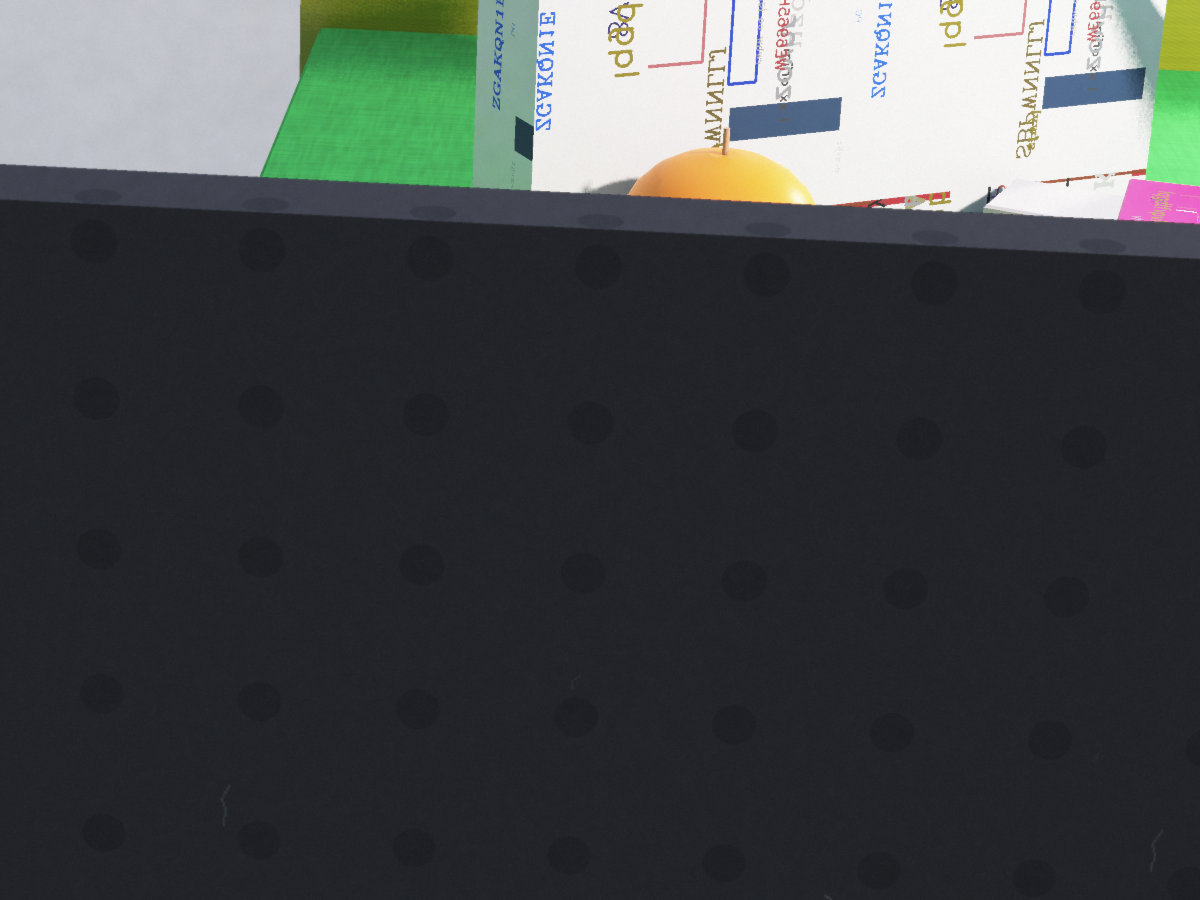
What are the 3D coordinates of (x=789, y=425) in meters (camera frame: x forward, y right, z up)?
(0.522, 0.033, 0.004)

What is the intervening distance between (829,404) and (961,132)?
0.740 metres

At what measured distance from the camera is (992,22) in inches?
48.41

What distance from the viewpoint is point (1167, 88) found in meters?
1.550

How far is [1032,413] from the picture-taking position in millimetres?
520

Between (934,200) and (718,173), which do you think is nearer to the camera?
(718,173)

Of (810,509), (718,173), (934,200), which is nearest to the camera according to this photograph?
(810,509)

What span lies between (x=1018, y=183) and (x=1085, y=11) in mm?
76

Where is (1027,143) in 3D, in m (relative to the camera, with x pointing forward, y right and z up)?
(1.260, 0.178, 0.128)

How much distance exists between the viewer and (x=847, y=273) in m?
0.511

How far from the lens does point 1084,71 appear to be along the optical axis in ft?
4.136

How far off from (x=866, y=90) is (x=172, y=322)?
73.0 centimetres

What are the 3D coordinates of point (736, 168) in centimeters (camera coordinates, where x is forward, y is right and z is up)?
(112.5, 5.1, 10.5)

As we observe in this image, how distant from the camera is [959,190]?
4.109 ft

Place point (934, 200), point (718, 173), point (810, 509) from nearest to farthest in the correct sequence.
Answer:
1. point (810, 509)
2. point (718, 173)
3. point (934, 200)

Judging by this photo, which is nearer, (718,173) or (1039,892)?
(1039,892)

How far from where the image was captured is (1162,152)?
1.439m

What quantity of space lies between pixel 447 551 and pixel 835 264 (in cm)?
8.5

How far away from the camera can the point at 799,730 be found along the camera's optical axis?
544 mm

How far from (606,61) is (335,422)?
0.647 meters

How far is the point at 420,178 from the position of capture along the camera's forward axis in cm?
134.4

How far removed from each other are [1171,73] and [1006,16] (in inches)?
14.65
